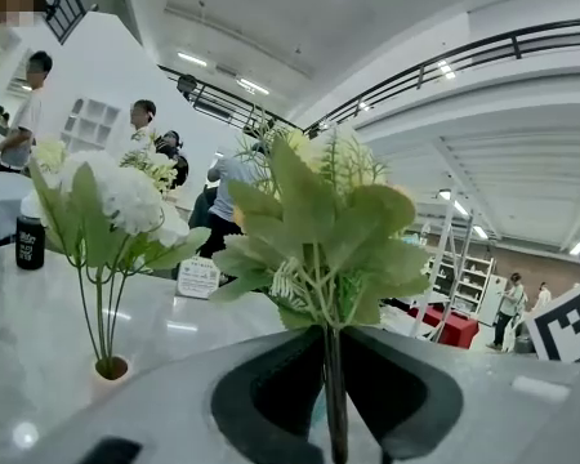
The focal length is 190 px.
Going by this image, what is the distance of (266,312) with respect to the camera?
0.583 m

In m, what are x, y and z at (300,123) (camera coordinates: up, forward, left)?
(3.132, 5.196, -0.223)

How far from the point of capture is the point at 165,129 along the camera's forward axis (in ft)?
9.286

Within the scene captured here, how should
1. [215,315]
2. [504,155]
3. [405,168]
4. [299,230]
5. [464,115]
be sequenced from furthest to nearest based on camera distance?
[405,168], [504,155], [464,115], [215,315], [299,230]

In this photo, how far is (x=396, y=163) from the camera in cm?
293.5

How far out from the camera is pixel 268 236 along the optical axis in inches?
4.51

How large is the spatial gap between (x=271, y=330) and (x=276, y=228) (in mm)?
459

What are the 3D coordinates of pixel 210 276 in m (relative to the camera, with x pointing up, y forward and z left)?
(-0.129, 0.568, 0.236)

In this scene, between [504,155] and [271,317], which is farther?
[504,155]

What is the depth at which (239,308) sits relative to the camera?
1.834 ft

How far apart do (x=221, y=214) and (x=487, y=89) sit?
7.696ft

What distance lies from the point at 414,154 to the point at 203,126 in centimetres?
360.6

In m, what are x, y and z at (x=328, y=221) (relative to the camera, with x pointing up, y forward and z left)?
(0.006, 0.104, -0.020)

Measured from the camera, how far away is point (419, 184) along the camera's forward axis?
3.322 metres

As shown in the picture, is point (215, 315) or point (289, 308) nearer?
point (289, 308)

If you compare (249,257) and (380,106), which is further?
(380,106)

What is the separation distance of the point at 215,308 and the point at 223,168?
0.923m

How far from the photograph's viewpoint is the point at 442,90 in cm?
124.1

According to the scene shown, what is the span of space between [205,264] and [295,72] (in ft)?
20.026

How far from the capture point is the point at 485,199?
252.4 centimetres

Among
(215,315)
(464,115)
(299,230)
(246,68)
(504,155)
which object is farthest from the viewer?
(246,68)

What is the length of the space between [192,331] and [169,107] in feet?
12.416

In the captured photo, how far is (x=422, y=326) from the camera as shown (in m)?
1.555
